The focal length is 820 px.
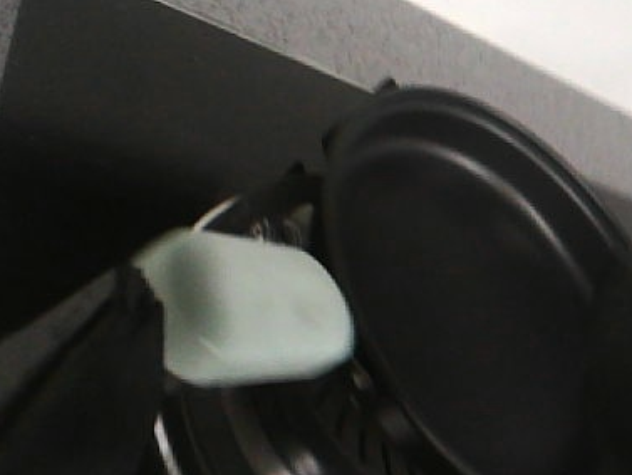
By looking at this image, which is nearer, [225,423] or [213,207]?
[225,423]

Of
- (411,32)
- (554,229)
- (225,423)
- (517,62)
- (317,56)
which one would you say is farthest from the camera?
(517,62)

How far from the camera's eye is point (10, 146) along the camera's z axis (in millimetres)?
303

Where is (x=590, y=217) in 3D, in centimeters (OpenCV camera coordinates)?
(11.6, -0.8, 34.1)

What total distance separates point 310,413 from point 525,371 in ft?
0.265

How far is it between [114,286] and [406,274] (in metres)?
0.189

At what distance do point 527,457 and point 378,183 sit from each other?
0.106m

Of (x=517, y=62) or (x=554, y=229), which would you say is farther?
(x=517, y=62)

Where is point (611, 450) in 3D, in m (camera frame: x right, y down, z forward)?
(0.038, 0.027, 0.107)

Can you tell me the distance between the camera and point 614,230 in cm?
34.2

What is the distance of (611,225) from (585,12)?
25.0cm

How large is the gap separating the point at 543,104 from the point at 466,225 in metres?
0.279

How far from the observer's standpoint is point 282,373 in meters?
0.175

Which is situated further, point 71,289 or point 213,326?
point 71,289

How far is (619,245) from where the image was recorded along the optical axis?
0.338 m

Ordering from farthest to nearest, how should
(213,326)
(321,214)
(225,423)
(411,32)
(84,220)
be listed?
(411,32)
(84,220)
(225,423)
(321,214)
(213,326)

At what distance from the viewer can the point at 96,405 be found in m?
0.095

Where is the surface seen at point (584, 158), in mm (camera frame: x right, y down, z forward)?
(187, -54, 558)

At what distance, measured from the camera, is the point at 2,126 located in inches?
11.99

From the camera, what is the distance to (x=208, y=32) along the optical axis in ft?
1.288

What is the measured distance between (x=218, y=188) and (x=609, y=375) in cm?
25.9

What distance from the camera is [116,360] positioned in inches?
3.89

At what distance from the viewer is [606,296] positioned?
0.113 metres
